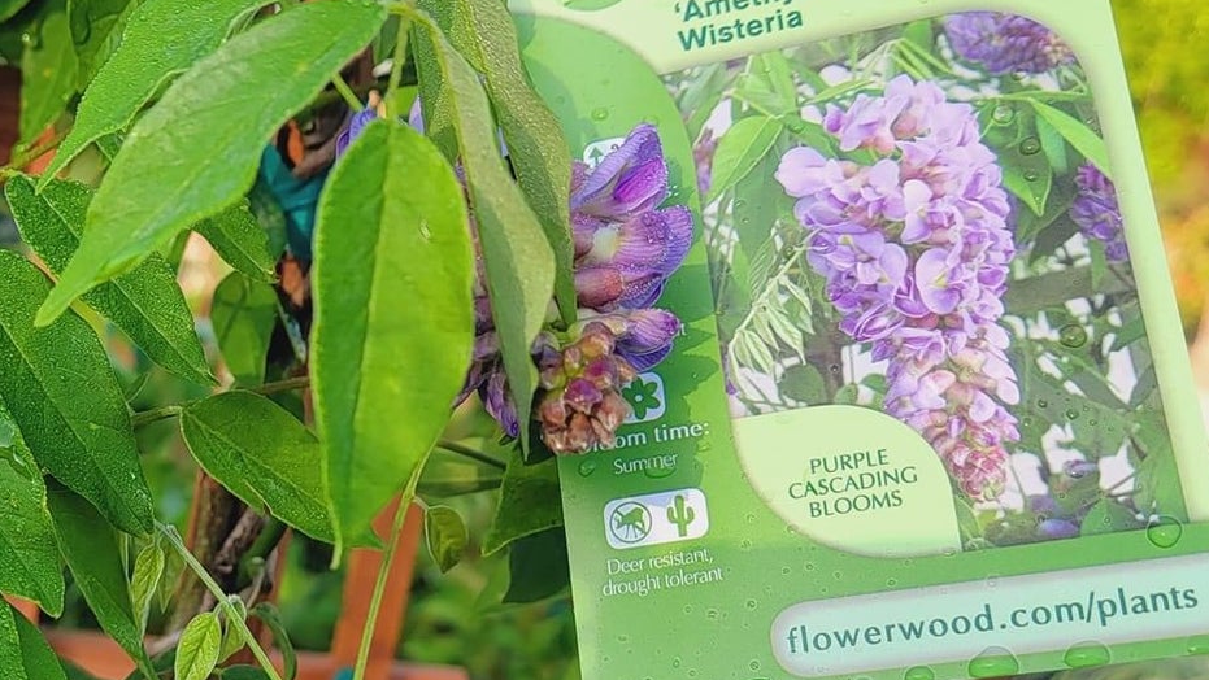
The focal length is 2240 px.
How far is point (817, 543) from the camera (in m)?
0.36
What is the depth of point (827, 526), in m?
0.37
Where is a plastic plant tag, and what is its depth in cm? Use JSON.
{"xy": [875, 261], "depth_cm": 37.5}
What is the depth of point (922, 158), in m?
0.38
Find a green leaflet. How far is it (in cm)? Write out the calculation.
Pixel: (387, 318)
Opposite edges: (362, 539), (403, 129)
Apparent size = √((403 - 362)² + (539 - 129)²) = 412 px
Real size ≈ 4.8 cm
Distance from the camera = focal length × real size / apparent size = 2240 × 4.8 / 412 = 26.1 cm
